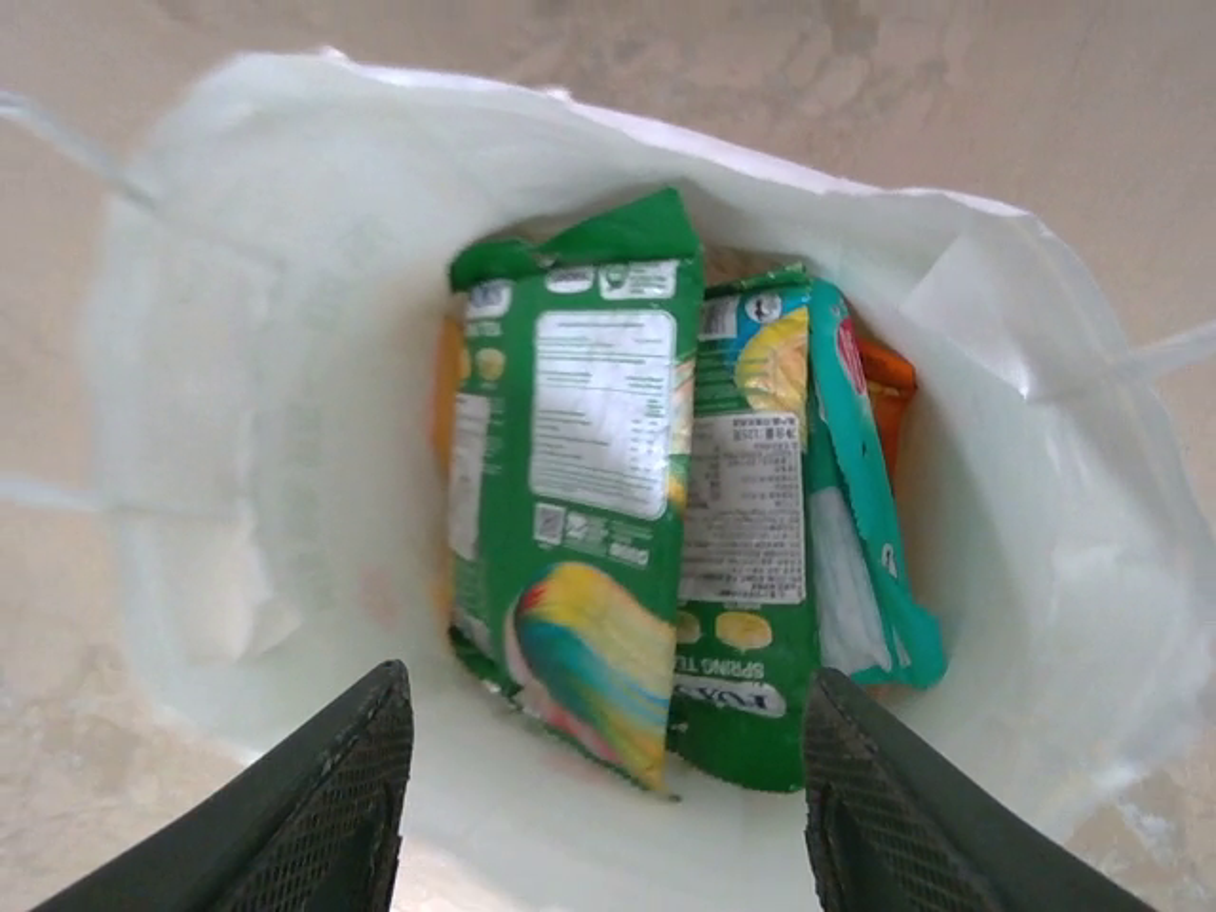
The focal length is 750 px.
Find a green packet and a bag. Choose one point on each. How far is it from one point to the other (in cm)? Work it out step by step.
Green packet: pixel (572, 436), depth ~ 23.7 cm
Bag: pixel (293, 213), depth ~ 21.3 cm
Offset across the image ~ 10.1 cm
Depth offset = 23.7 - 21.3 = 2.4 cm
Distance = sqrt(offset across the image**2 + depth offset**2) = sqrt(10.1**2 + 2.4**2) = 10.4 cm
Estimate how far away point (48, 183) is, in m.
0.515
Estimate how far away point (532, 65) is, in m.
0.447
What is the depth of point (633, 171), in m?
0.191
